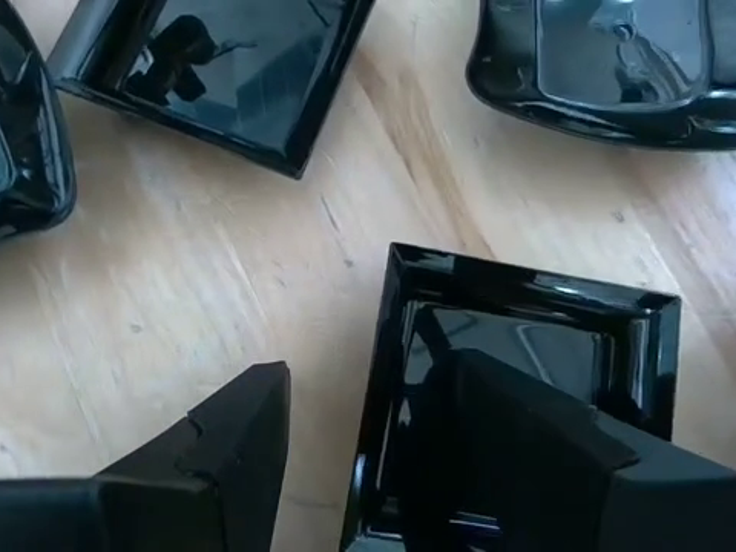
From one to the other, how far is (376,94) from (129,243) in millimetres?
70

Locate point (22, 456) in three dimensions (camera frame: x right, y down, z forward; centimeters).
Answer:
(-7.6, 4.0, 10.1)

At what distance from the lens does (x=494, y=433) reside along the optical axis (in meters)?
0.09

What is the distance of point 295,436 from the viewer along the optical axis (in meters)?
0.11

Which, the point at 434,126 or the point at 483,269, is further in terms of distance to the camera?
the point at 434,126

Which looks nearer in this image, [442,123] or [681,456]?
[681,456]

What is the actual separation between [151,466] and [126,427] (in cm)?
5.5

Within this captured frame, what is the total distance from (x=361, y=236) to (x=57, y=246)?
7.1cm

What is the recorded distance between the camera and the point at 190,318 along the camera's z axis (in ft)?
0.36

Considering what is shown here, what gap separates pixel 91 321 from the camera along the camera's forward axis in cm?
10.8

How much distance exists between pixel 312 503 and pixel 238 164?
8.0cm

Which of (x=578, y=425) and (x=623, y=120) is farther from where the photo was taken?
(x=623, y=120)

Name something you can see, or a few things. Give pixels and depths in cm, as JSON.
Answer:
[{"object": "square plate", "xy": [526, 331], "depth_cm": 10.8}]

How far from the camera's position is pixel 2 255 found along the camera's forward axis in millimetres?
107

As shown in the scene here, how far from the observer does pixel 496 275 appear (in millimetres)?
105

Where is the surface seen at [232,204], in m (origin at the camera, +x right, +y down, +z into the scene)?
(-0.032, -0.017, 0.116)

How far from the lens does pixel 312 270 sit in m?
0.12

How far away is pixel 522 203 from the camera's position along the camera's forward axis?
12.4 centimetres
